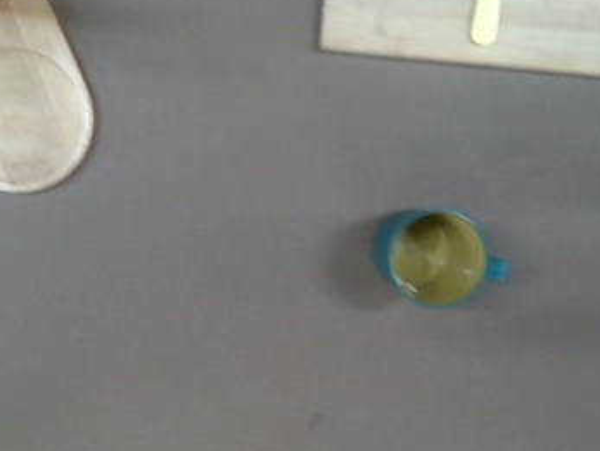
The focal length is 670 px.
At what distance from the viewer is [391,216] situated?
2.122 feet

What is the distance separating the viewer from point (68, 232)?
0.622 meters

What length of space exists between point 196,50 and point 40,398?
360 mm

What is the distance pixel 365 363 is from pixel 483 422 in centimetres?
13.4

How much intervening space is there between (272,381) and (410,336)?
0.141 m

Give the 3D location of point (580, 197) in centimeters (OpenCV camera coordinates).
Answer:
(27.0, -2.6, 65.5)

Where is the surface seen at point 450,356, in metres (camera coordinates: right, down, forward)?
(0.147, 0.129, 0.653)

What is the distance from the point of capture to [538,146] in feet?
2.131

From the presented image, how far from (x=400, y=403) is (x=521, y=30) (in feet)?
1.206

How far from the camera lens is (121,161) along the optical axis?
2.042 feet

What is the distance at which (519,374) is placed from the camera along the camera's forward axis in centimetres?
65.9

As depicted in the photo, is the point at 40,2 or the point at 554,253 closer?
the point at 40,2

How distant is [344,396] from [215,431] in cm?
13.1

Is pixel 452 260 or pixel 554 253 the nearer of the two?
pixel 452 260

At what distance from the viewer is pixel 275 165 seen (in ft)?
2.076

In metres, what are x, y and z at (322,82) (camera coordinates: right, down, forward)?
(0.020, -0.132, 0.632)

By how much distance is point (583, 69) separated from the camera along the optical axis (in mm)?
633

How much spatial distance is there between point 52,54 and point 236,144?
0.181m

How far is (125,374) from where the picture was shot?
632 millimetres

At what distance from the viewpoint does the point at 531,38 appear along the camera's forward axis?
2.056 ft
